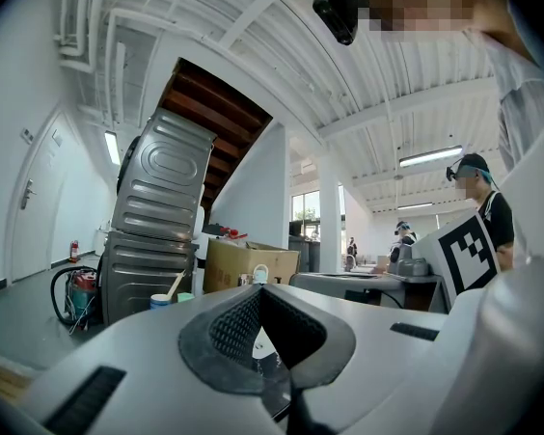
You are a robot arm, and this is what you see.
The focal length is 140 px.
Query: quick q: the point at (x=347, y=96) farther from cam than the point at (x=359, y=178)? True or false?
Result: False.
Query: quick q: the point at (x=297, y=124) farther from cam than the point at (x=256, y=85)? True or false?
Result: True.
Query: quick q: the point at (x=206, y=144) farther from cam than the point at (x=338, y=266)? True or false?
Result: False.
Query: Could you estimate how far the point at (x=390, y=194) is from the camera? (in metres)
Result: About 3.92 metres.
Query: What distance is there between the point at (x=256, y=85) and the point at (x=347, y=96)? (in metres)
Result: About 1.15 metres.
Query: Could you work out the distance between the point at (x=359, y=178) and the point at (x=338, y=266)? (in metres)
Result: About 2.55 metres.
